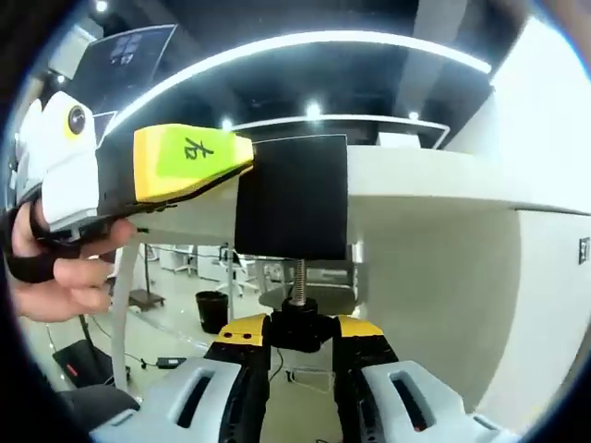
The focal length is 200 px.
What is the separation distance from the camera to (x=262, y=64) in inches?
75.76

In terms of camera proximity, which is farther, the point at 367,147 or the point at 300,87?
the point at 300,87

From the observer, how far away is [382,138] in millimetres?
3005

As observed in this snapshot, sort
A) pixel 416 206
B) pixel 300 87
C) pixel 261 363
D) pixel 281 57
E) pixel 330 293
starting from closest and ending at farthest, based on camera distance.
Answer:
pixel 261 363
pixel 416 206
pixel 330 293
pixel 281 57
pixel 300 87

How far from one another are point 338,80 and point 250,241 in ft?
9.92

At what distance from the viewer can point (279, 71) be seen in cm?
208.7

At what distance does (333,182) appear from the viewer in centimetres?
7.5

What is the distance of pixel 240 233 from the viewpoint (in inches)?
3.21

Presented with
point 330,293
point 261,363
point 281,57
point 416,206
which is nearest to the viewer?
point 261,363

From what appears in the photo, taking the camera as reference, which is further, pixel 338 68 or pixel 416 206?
pixel 338 68

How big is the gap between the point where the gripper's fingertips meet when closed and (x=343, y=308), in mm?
794

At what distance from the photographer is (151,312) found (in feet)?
3.80

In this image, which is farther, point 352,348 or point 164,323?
point 164,323

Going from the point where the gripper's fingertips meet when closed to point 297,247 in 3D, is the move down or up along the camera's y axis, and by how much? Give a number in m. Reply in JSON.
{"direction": "up", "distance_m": 0.046}

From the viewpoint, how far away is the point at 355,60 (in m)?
1.81

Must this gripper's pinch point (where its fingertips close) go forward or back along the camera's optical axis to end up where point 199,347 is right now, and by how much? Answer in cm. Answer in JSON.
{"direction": "forward", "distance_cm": 77.4}

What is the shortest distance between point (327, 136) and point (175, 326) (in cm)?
162.2

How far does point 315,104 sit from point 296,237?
10.929ft

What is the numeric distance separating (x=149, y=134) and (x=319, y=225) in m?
0.07

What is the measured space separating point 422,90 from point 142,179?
336.5 centimetres

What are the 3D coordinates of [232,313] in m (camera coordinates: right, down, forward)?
(-0.520, 0.653, 1.231)

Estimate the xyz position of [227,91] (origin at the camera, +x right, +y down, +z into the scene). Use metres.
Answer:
(-1.204, -2.060, 2.379)

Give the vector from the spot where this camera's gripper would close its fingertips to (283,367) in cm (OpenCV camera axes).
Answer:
(-11.9, 70.8, 68.8)

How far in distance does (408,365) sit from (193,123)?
13.717ft

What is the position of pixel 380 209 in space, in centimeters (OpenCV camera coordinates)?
(3.9, -0.7, 9.3)

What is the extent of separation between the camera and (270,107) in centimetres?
283.9

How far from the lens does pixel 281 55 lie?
5.942 ft
